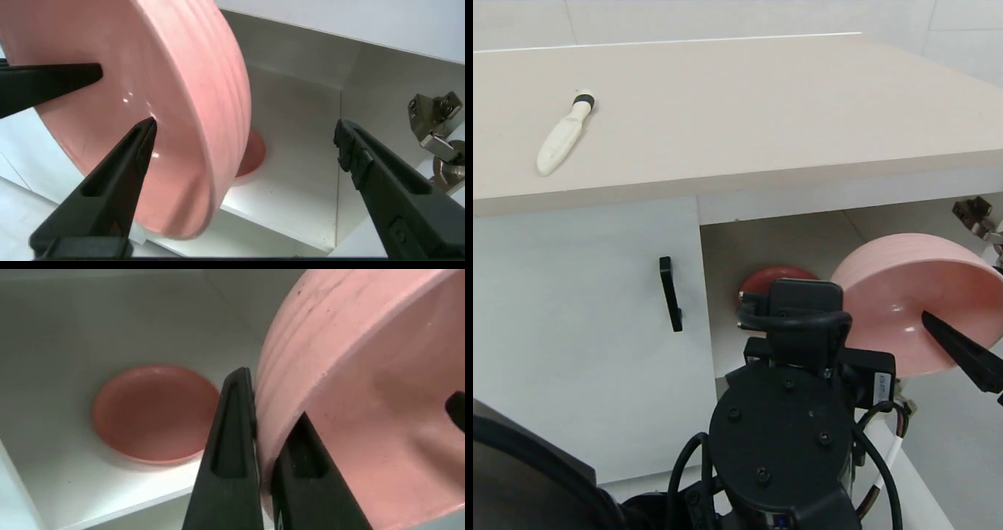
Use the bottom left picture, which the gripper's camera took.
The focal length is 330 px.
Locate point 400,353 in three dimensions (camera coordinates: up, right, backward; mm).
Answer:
(21, 75, -145)

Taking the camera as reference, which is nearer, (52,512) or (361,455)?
(361,455)

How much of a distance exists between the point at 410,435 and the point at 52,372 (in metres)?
0.45

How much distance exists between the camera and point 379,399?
155 millimetres

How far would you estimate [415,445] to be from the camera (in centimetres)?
16.1

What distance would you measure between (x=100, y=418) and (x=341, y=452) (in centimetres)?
33.2

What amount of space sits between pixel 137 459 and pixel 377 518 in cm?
28.8

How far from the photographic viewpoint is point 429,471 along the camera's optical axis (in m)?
0.16

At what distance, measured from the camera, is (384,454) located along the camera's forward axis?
6.37 inches

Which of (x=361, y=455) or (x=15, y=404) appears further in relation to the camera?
(x=15, y=404)

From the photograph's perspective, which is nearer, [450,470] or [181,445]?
[450,470]

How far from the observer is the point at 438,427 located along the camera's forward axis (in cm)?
15.6

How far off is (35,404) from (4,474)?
234mm

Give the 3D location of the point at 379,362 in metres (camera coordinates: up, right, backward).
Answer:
(0.017, 0.068, -0.149)

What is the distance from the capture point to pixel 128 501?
0.36m

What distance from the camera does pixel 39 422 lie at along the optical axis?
0.40 meters

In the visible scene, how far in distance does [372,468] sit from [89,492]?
302 mm

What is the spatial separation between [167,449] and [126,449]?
48 millimetres

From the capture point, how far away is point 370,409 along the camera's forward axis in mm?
156

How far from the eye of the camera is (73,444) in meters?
0.39

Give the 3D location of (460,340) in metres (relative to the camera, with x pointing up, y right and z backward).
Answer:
(0.025, 0.098, -0.138)
